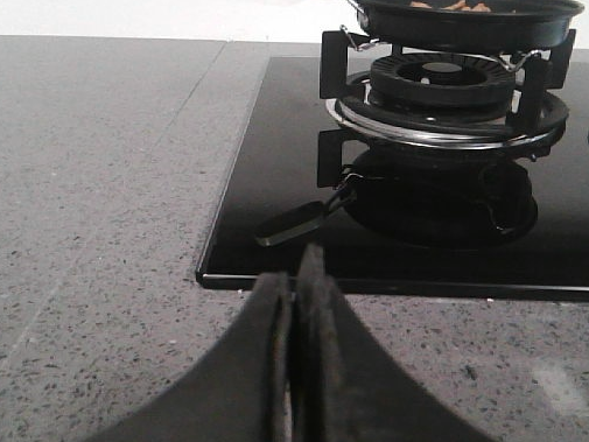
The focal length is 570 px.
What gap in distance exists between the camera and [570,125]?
431 millimetres

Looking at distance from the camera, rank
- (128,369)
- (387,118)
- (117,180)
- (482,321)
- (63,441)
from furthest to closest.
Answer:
(387,118), (117,180), (482,321), (128,369), (63,441)

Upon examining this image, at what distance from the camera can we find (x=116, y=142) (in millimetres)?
398

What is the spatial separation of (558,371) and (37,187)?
11.22 inches

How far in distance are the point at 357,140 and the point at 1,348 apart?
10.07 inches

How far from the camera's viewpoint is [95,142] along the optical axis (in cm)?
39.8

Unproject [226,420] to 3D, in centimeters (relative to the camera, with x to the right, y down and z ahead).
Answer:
(-0.8, 2.2, 6.6)

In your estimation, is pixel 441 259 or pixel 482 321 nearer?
pixel 482 321

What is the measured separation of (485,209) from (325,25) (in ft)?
1.473

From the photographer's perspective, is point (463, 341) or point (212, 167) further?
point (212, 167)

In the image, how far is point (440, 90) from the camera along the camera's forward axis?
0.392m

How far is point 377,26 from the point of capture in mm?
386

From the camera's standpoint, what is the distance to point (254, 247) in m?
0.276

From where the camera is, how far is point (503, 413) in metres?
0.193

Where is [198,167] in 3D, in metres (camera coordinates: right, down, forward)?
(-0.061, -0.034, 0.364)

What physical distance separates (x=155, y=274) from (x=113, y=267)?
0.068ft

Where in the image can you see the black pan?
(468,13)

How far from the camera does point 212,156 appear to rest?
1.244 ft
